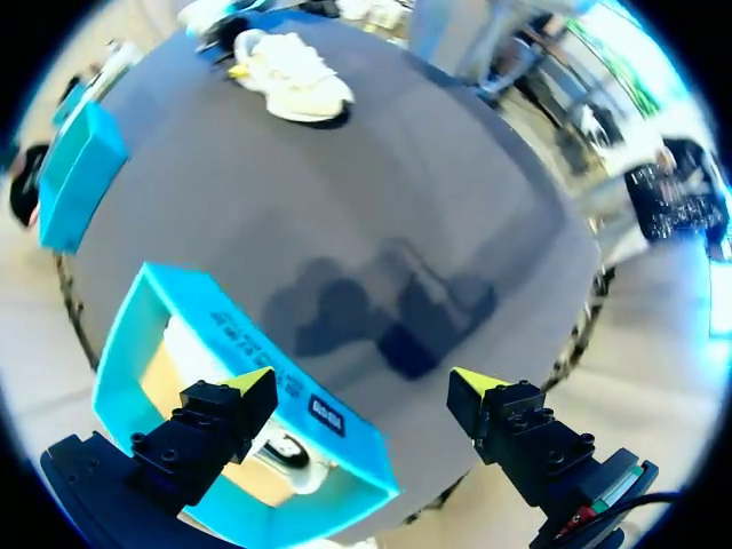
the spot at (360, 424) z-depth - 11.9 in
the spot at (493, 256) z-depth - 14.3 in
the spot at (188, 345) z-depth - 9.4 in
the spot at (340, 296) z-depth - 13.1 in
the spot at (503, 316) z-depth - 14.2 in
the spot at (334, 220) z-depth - 13.3 in
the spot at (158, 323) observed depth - 10.0 in
